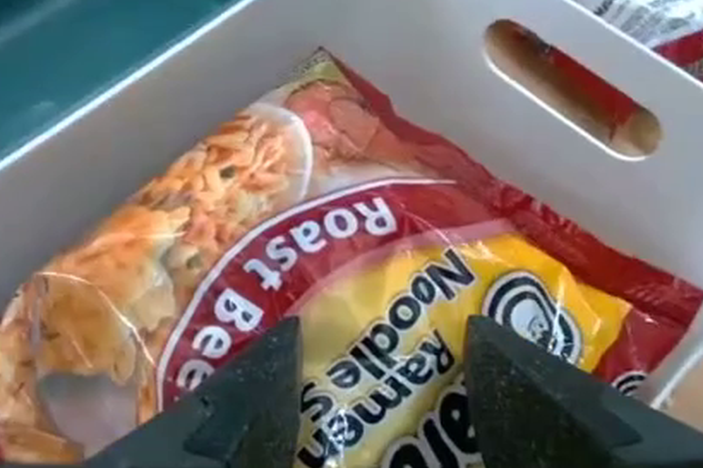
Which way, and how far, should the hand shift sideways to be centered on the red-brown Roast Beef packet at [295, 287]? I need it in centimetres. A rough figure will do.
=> 2 left
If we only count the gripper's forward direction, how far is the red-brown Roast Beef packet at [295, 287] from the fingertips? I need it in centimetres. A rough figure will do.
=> 1
